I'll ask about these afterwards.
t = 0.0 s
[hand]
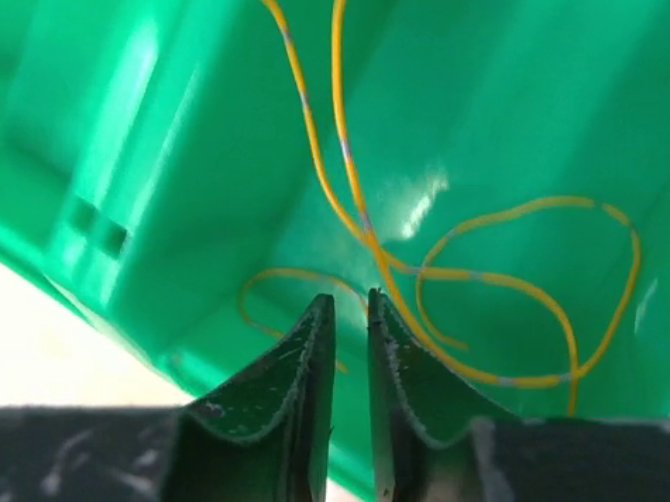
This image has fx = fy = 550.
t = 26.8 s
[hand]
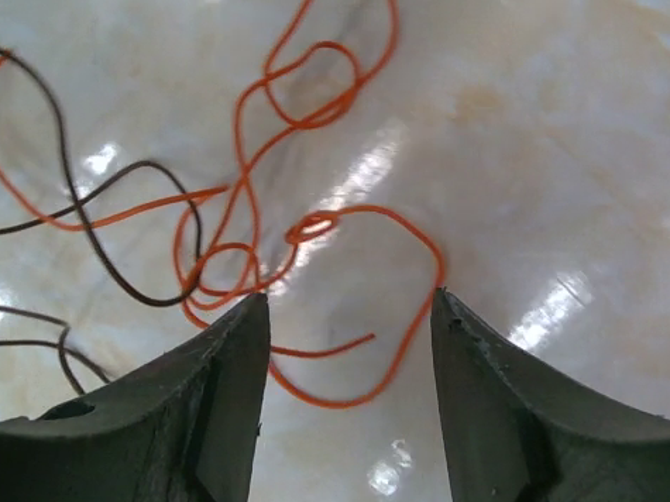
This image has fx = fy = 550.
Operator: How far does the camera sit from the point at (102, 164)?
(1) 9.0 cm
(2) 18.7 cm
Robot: 2
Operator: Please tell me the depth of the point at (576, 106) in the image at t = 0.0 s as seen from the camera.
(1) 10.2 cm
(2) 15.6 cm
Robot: 2
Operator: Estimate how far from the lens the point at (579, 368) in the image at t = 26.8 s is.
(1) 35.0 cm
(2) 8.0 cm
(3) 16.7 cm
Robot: 3
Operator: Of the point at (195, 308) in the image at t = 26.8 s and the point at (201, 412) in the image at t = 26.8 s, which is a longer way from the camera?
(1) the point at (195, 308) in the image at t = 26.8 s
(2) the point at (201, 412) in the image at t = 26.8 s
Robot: 1
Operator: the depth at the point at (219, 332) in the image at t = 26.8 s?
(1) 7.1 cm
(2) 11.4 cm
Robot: 2
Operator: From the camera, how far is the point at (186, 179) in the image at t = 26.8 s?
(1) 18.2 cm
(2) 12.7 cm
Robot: 1
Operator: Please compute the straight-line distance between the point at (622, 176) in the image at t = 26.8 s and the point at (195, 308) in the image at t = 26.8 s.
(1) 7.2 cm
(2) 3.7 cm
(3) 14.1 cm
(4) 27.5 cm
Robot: 3
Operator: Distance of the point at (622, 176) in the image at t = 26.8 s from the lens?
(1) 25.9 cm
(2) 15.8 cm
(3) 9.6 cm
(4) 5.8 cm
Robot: 2
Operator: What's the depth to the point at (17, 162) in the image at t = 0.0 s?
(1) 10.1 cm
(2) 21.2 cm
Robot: 2
